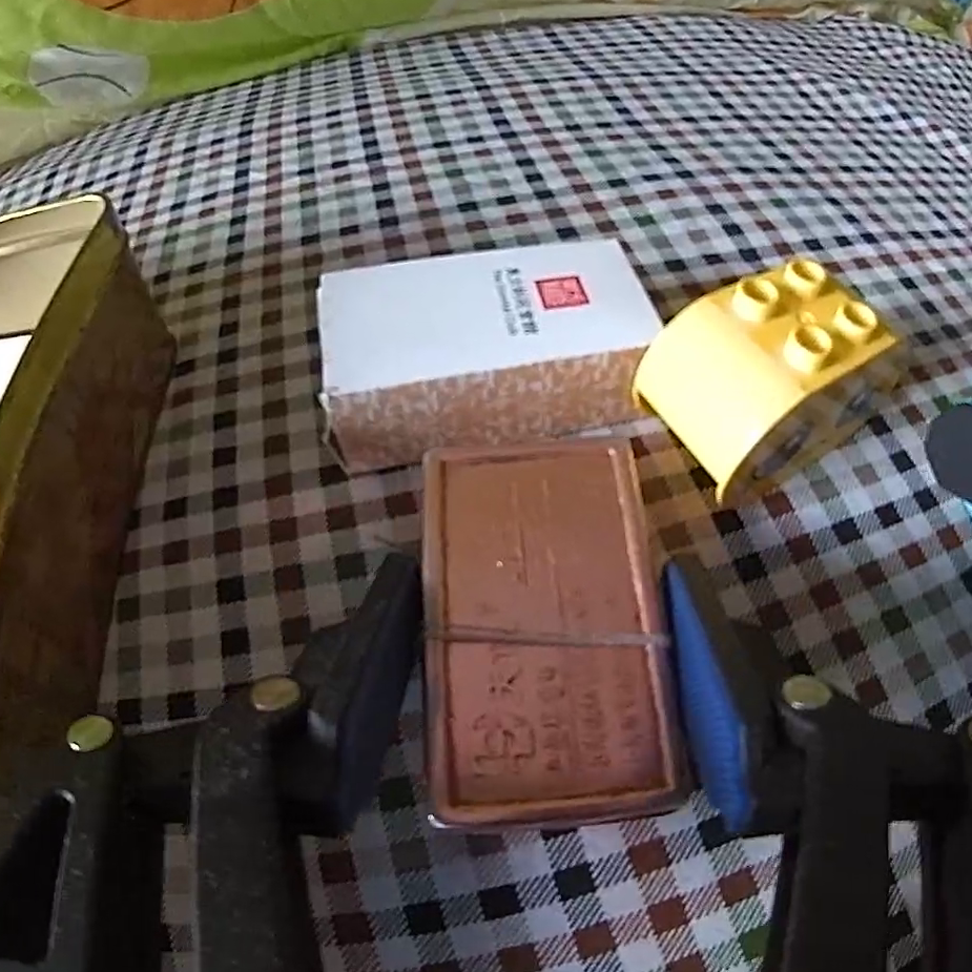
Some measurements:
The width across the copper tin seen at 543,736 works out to 4.0cm.
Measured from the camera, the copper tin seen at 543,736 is 9.3cm away.
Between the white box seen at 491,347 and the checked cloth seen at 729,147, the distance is 17.2cm.
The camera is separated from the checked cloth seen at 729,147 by 24.4cm.
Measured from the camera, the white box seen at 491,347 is 13.3cm away.
